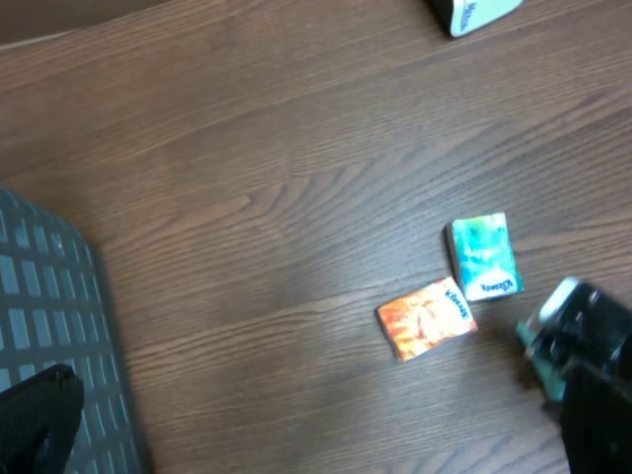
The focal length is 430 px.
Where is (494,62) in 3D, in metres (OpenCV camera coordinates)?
(0.185, -0.181, 0.445)

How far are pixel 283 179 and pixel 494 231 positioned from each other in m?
0.208

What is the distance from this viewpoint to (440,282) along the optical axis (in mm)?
387

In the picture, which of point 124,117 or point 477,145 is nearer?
point 477,145

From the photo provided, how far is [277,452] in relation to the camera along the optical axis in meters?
0.398

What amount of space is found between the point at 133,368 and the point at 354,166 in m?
0.300

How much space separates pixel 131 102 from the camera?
472 millimetres

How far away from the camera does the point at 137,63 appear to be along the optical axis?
479 millimetres

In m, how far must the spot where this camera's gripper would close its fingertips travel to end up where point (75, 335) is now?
0.307

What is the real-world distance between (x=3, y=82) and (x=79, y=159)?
14.6 centimetres

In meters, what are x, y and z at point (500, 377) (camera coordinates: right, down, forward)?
(0.170, 0.129, 0.393)

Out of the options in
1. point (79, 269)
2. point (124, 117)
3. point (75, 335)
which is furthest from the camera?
point (124, 117)

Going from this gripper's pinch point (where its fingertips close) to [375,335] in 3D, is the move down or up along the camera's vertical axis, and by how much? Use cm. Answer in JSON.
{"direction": "down", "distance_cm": 5.9}

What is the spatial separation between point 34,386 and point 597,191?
473 mm

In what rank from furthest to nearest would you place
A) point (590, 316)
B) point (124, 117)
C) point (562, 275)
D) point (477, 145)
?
point (124, 117) > point (477, 145) > point (562, 275) > point (590, 316)

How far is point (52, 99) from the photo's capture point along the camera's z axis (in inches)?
18.93

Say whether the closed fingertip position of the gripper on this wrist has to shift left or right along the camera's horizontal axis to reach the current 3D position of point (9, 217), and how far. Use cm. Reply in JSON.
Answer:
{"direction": "left", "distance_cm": 21.0}

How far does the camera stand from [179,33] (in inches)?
18.95

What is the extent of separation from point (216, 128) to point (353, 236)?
0.616 ft

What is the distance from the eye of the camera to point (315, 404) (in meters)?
0.402

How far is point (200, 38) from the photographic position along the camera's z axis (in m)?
0.478

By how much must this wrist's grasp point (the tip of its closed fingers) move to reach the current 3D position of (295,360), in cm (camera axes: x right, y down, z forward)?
(-1.7, 8.4, 31.5)

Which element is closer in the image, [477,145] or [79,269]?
[79,269]

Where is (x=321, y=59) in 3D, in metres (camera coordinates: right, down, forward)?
(0.006, -0.191, 0.462)

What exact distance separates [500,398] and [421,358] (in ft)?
0.255

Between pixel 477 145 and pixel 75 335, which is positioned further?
pixel 477 145

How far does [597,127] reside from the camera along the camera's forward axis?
42.5 cm
